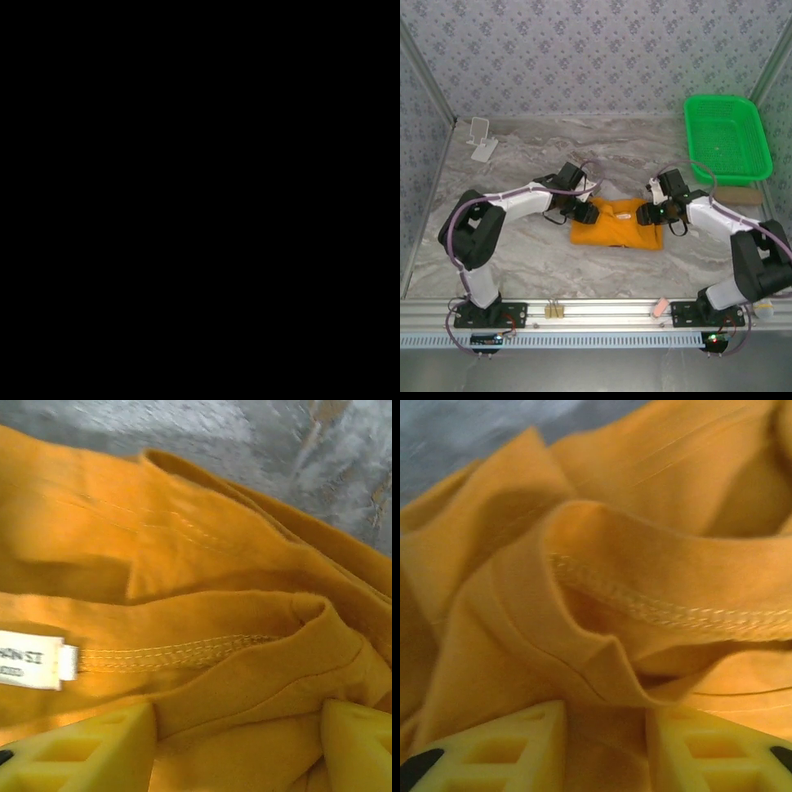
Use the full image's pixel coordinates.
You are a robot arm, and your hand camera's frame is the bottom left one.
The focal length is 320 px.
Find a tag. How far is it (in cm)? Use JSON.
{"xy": [14, 660], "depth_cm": 9.8}
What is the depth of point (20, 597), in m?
0.10
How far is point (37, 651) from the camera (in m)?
0.10
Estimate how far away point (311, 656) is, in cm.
8.4
